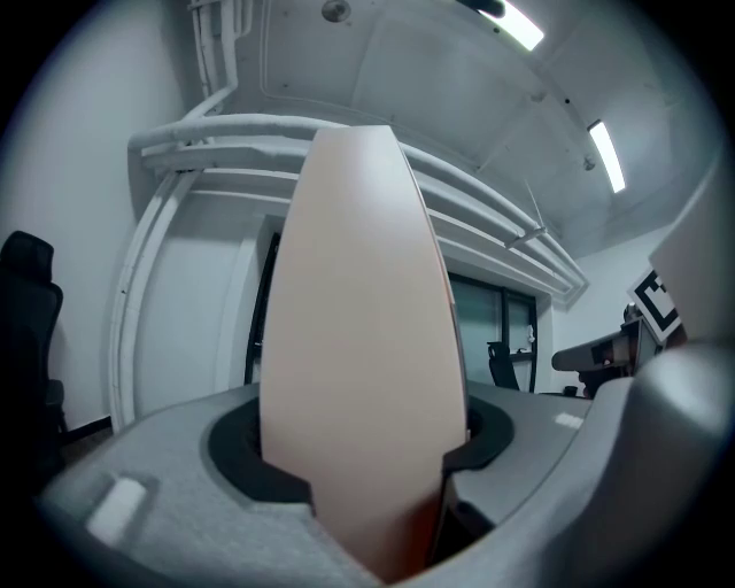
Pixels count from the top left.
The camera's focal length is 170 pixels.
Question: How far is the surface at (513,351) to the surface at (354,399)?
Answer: 112.1in

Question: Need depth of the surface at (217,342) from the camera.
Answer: 31.7in

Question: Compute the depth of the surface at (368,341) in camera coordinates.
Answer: 2.7in

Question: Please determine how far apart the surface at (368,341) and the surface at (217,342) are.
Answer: 45.7in

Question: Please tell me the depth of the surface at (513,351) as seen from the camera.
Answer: 74.5in

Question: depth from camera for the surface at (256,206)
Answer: 39.6in

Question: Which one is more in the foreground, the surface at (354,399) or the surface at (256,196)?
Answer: the surface at (354,399)

